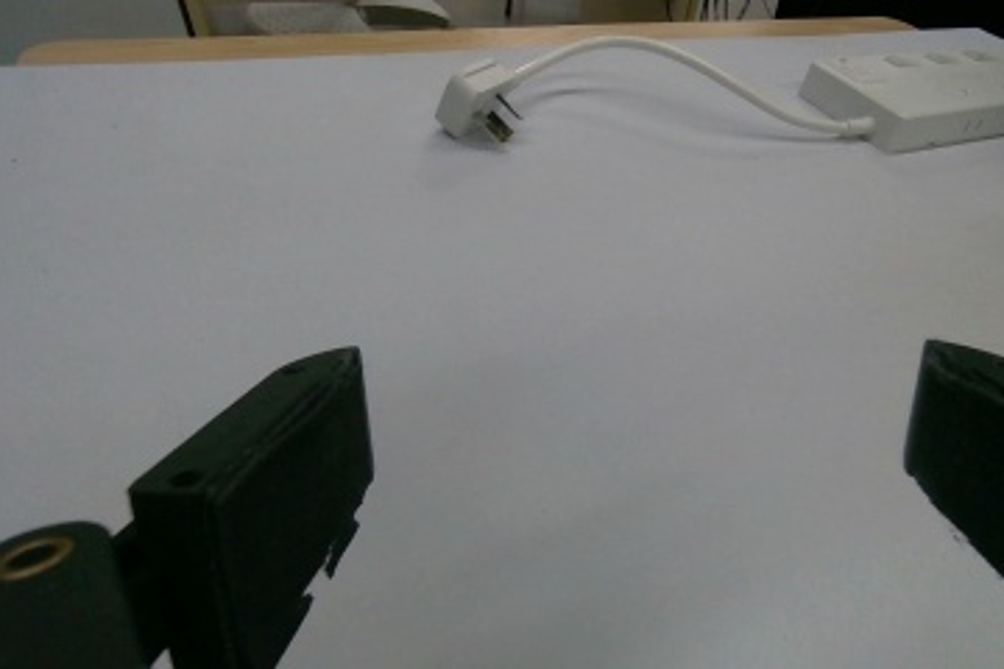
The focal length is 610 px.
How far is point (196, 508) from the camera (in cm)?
5.7
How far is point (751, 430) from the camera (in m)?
0.209
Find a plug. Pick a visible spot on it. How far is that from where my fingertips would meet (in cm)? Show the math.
Where the fingertips would meet: pixel (626, 375), depth ≈ 11.4 cm
Plug: pixel (478, 87), depth ≈ 30.3 cm
Forward = object depth − fingertip depth = 30.3 − 11.4 = 18.9 cm
Right of the fingertips ≈ -5.8 cm
Down from the fingertips ≈ -13.2 cm
Total distance = √(forward² + right² + down²) = √(18.9² + (-5.8)² + (-13.2)²) = 23.8 cm
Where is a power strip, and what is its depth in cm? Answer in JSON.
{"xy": [941, 98], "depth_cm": 39.3}
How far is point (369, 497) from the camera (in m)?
0.176
